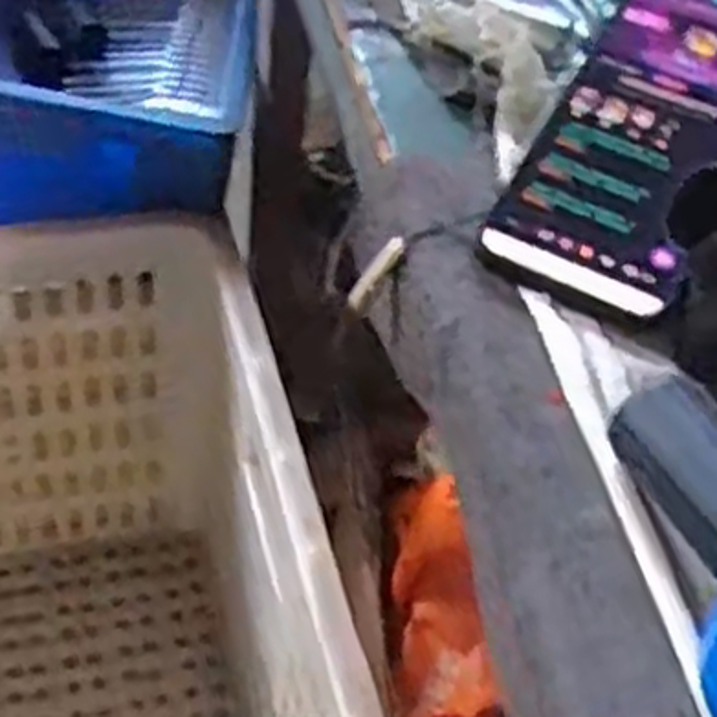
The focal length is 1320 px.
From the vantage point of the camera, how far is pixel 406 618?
2.771 ft

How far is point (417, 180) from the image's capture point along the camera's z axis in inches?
21.19

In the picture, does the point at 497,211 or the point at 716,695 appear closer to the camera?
the point at 716,695

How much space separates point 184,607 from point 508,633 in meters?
0.73

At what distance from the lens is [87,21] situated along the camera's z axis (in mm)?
1106

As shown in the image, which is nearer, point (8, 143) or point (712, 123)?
point (712, 123)

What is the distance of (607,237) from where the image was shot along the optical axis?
49.5 centimetres

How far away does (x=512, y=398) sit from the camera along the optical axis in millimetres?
455

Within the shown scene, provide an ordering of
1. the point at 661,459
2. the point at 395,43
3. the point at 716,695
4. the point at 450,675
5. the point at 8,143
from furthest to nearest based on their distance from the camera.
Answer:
the point at 8,143
the point at 450,675
the point at 395,43
the point at 661,459
the point at 716,695

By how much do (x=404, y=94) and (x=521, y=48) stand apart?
0.06 metres

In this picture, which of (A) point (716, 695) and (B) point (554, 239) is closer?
(A) point (716, 695)

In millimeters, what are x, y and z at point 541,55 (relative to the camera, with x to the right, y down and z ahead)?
(81, -133, 575)

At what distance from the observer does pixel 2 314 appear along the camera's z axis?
3.039 ft

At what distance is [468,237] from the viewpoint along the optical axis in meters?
0.51

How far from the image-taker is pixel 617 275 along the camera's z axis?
490mm

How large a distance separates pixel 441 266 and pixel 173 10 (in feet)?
2.32

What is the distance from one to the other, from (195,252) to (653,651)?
59.3cm

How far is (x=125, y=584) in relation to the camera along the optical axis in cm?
111.4

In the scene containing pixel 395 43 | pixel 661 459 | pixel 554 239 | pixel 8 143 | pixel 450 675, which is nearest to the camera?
pixel 661 459

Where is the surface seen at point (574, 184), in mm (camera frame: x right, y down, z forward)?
(83, -67, 503)

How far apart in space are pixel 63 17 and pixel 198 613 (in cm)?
51.4

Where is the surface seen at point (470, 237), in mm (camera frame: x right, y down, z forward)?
(43, -47, 508)

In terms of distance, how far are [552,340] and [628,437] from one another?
0.220 feet
